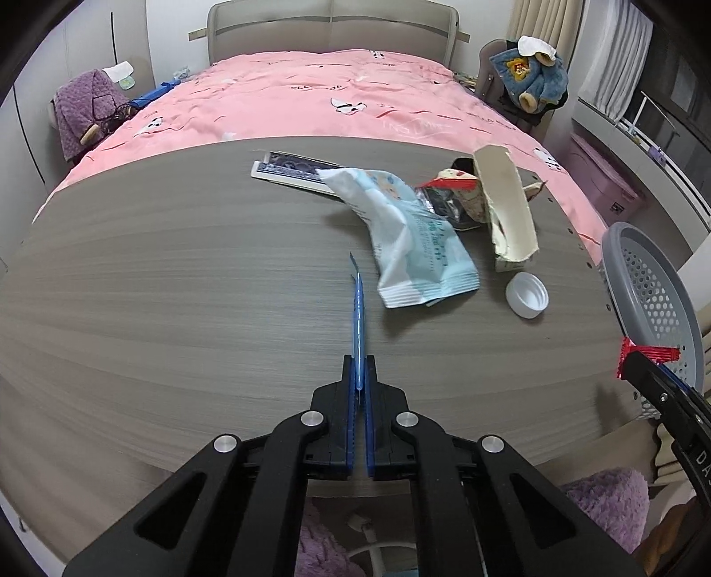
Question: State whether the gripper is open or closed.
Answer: The gripper is closed, or very nearly so.

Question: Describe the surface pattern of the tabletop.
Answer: Grey wood grain

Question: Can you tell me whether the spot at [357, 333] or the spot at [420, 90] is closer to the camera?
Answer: spot at [357, 333]

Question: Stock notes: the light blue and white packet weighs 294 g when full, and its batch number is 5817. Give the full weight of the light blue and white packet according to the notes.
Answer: The packet weighs 294 g when full.

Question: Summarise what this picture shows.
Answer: A black gripper reaches over a grey table holding wrappers, a piece of cardboard and a small white cap, with a bed with pink bedding behind it.

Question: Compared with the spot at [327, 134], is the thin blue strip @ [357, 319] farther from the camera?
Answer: no

